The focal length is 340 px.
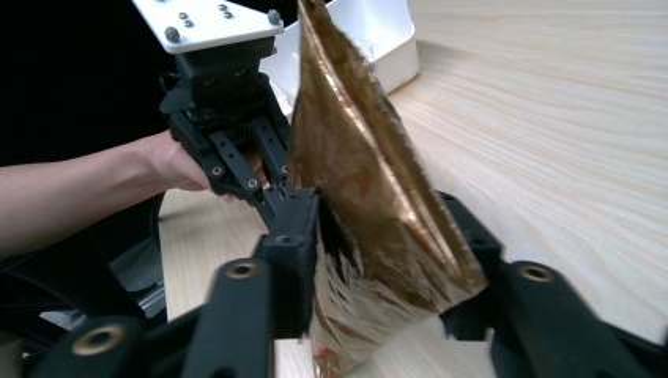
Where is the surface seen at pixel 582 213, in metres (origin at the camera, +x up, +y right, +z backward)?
(-0.015, 0.153, -0.210)

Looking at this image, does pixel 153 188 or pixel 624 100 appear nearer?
pixel 624 100

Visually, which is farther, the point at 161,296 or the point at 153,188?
the point at 161,296

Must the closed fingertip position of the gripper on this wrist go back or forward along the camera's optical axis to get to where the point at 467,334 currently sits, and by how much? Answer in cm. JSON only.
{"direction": "back", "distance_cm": 3.5}

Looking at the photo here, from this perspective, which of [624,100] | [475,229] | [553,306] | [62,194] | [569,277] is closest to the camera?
[553,306]

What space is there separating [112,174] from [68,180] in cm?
4.2

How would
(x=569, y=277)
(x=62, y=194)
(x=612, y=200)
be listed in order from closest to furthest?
(x=569, y=277), (x=612, y=200), (x=62, y=194)

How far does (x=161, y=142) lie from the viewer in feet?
0.979

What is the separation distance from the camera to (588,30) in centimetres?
34.1

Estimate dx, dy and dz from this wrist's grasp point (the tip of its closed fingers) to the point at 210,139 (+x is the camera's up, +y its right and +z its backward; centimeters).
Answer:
(3.8, -8.7, -10.4)

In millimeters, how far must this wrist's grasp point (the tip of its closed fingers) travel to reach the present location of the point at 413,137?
235

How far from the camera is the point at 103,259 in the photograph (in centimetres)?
50.3

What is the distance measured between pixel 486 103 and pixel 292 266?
309mm

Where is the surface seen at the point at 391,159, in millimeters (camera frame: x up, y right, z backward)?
(6, 12, -71)

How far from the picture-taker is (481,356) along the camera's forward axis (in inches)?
6.96

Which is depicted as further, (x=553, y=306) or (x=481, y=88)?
(x=481, y=88)

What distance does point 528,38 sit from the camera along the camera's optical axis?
374 mm

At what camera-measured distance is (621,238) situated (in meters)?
0.191

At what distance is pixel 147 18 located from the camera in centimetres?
18.3

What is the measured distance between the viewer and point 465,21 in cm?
46.8

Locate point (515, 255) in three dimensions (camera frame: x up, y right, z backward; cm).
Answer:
(-4.1, 11.1, -20.8)

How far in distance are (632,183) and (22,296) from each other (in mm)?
1692

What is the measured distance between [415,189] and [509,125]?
264 mm

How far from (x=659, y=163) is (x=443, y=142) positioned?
14.4 centimetres

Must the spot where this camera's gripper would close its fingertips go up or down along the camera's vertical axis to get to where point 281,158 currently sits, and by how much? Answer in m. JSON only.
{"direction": "up", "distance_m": 0.026}

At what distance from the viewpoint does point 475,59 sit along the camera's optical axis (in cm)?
38.7

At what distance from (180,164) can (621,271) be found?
12.11 inches
